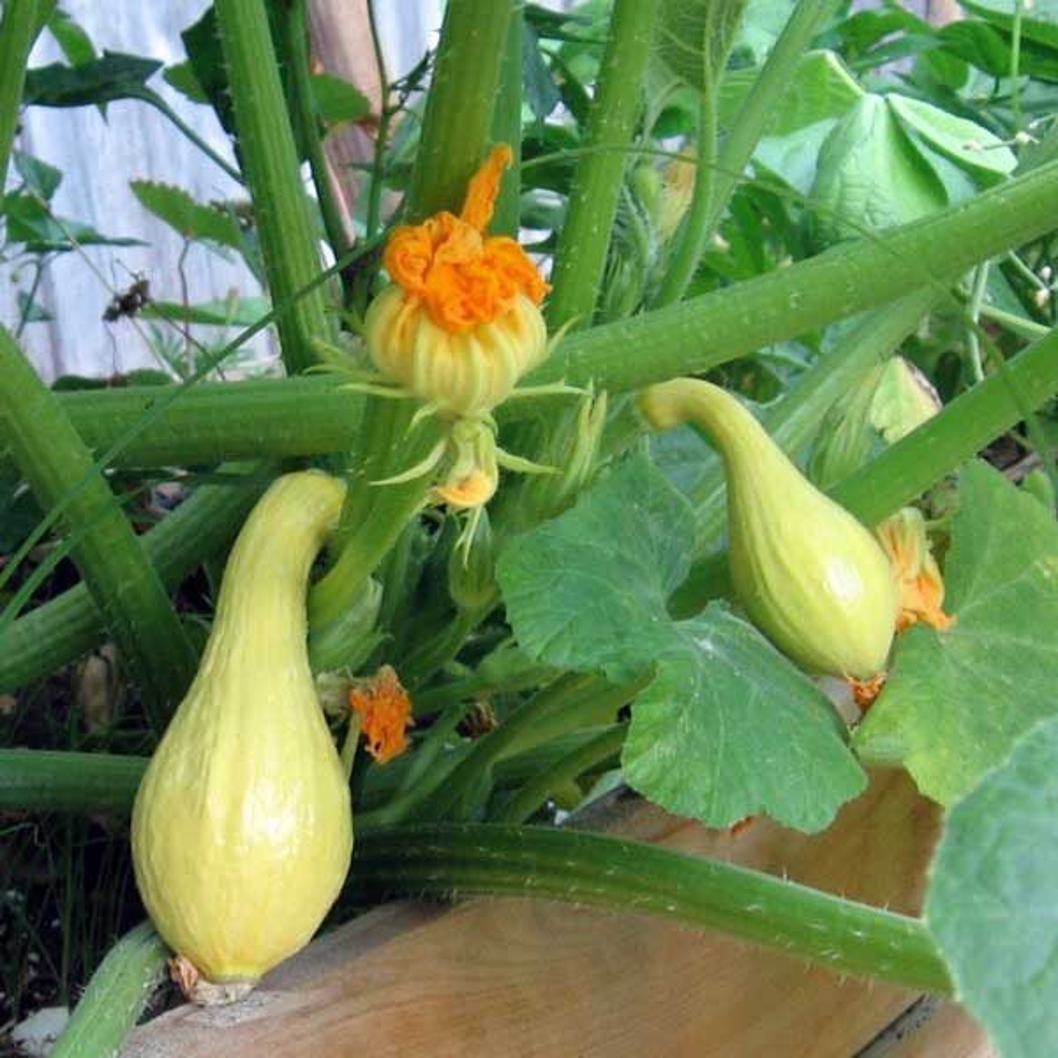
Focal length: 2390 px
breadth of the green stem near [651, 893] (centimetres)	2.4
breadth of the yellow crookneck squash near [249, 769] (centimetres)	6.4
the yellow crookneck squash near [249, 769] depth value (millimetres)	787
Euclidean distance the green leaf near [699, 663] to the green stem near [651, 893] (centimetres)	10.3
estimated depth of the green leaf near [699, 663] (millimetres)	831
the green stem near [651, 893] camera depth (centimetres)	88.4
